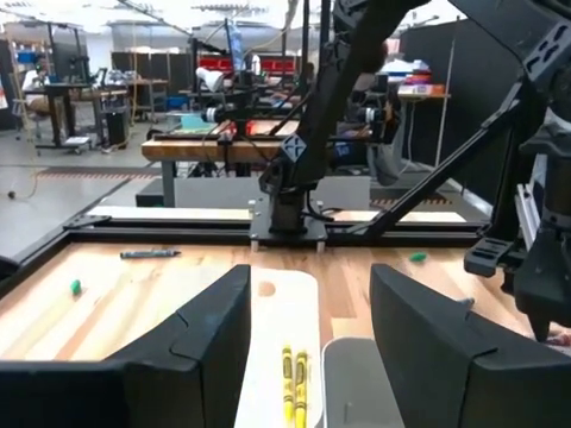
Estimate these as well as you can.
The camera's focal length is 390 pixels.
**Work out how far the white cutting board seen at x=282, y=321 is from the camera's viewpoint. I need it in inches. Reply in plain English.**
The white cutting board seen at x=282, y=321 appears at a camera distance of 15 in.

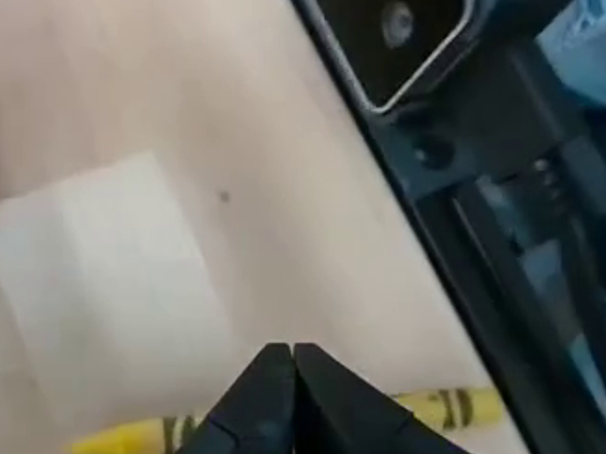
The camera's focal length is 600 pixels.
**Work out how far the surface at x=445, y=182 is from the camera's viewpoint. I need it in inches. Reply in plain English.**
The surface at x=445, y=182 appears at a camera distance of 6 in.

